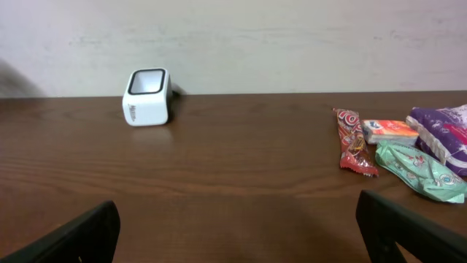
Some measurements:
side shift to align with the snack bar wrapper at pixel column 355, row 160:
178 mm right
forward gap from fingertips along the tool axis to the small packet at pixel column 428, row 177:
171 mm
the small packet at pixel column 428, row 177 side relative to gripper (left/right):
right
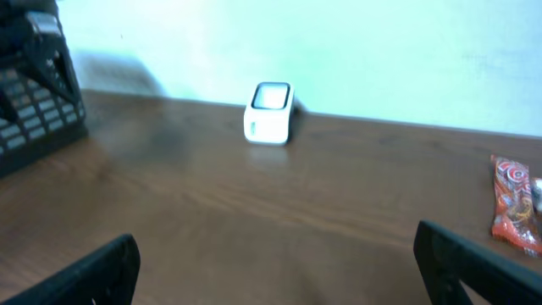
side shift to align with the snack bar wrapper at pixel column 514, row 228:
287 mm right
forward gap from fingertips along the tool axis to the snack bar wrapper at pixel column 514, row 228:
183 mm
